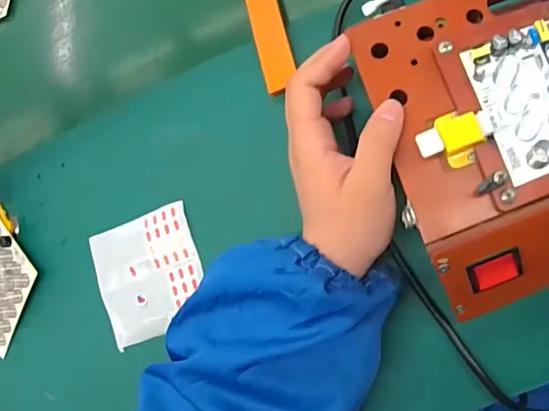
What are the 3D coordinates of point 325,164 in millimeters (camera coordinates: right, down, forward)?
(31, -25, 305)

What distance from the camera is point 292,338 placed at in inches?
12.03

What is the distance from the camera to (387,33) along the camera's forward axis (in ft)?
1.017

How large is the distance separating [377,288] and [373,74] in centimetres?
13.7

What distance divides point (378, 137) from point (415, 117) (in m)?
0.029

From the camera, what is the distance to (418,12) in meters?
0.306

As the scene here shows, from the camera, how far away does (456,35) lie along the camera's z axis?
0.289 meters

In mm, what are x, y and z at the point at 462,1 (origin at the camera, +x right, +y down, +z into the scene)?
(120, -137, 300)

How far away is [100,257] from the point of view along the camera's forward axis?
17.65 inches

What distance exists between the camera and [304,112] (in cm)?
31.3

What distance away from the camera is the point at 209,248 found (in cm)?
41.7

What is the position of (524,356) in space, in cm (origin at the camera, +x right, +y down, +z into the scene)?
(18.0, 11.7, 33.1)

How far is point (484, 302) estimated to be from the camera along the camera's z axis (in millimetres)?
322

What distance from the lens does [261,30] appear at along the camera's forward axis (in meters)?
0.409

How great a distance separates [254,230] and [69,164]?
0.211 metres
